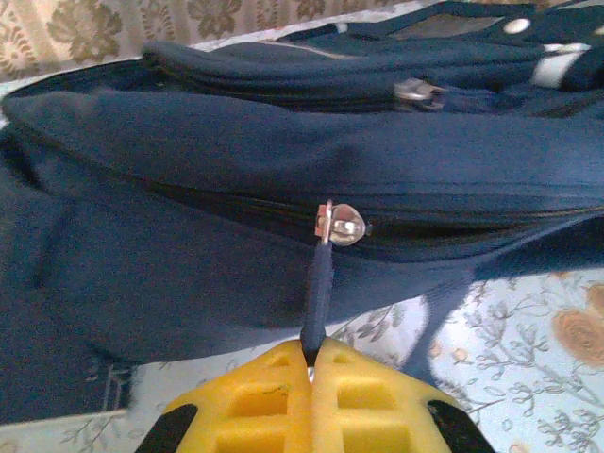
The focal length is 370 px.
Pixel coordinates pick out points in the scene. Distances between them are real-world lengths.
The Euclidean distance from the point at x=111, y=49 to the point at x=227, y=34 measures 139 millimetres.
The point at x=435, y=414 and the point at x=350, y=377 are 18 millimetres apart.
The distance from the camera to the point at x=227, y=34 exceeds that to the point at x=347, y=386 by 386 millimetres.
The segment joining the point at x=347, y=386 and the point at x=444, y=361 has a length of 171 millimetres.
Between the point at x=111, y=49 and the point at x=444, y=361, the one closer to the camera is the point at x=444, y=361.
